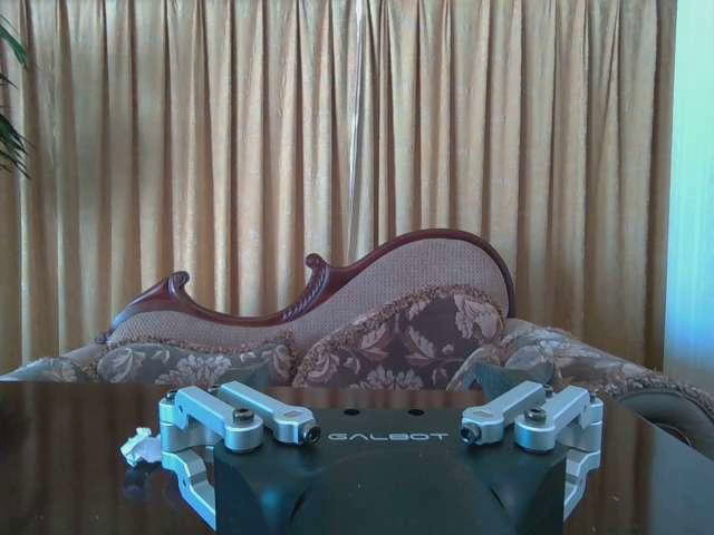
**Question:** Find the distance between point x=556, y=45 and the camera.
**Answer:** 2.28 m.

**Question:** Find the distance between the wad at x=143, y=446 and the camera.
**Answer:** 0.38 m.

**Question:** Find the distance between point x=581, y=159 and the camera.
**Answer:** 2.28 m.

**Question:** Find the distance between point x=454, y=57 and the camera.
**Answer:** 2.30 m.

